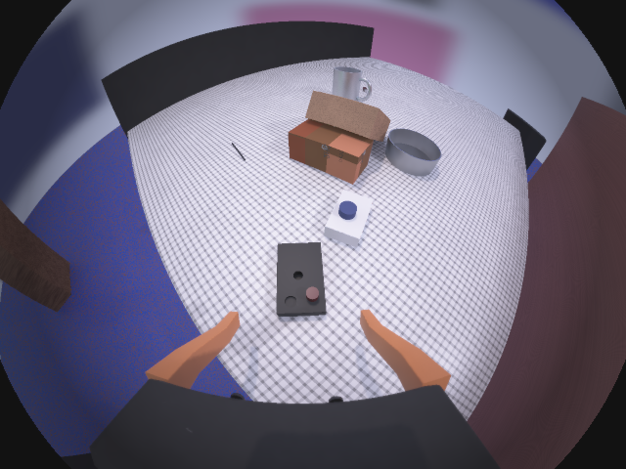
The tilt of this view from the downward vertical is 33°.
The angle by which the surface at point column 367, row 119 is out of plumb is 28°.
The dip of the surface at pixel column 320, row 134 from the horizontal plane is 0°.
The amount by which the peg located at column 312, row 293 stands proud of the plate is 1.0 cm.
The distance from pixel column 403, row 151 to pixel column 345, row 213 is 16.4 cm.
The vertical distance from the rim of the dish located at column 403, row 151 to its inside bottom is 3.3 cm.
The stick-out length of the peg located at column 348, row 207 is 1.0 cm.
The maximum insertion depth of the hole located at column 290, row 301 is 0.4 cm.
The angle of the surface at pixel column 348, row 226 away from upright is 90°.
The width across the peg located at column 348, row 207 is 2.1 cm.
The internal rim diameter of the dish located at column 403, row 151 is 9.9 cm.
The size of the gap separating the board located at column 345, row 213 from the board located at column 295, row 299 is 1.8 cm.
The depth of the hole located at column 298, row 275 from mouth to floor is 0.9 cm.
